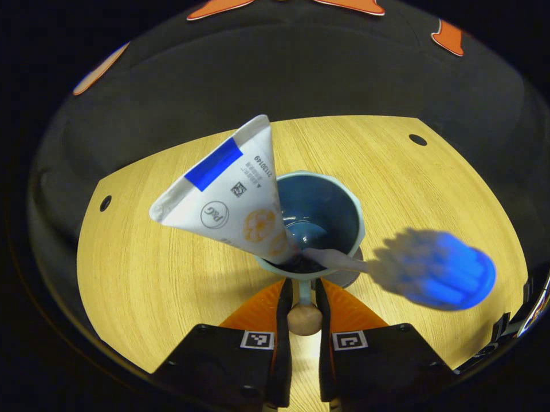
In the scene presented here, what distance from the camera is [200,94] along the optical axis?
0.28 m

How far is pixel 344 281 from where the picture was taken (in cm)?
18.1

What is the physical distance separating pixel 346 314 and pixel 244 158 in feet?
0.35

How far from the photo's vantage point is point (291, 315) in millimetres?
95

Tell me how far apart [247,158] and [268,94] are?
1.137 feet

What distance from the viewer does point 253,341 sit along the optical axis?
63 mm

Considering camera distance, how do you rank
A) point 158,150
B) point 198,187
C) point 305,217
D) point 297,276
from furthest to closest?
point 158,150, point 305,217, point 297,276, point 198,187

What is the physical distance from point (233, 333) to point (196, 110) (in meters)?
0.41

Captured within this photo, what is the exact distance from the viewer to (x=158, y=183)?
34.8cm

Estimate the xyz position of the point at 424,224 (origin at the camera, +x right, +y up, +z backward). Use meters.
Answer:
(0.235, -0.032, -0.218)

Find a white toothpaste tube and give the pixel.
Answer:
(230, 198)

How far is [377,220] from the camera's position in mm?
237

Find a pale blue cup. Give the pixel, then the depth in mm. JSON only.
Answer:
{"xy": [320, 212], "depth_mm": 181}

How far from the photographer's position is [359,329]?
0.219ft

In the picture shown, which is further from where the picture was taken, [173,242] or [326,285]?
[173,242]

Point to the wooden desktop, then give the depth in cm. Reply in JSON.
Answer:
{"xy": [167, 269], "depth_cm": 24.6}

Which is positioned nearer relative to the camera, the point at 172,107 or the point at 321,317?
the point at 321,317

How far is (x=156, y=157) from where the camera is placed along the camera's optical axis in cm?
39.8

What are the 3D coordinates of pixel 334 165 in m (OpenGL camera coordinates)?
(0.104, 0.084, -0.308)

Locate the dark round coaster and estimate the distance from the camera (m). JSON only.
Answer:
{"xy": [348, 278], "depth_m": 0.184}

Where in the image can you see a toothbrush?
(431, 276)

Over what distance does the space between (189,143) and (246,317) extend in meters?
0.45
